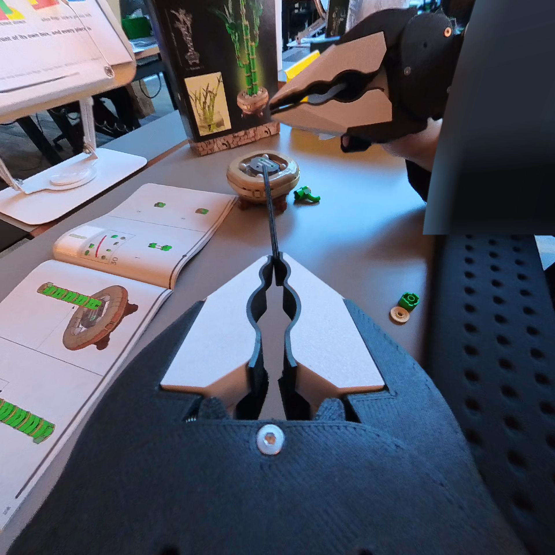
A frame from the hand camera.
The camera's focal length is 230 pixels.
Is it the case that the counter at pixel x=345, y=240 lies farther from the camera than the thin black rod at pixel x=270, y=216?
yes

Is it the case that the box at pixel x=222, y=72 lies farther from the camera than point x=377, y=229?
yes

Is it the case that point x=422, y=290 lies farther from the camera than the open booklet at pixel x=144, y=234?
no

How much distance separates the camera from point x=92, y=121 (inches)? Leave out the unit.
15.5

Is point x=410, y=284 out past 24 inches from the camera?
no

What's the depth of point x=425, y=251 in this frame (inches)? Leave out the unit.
11.2

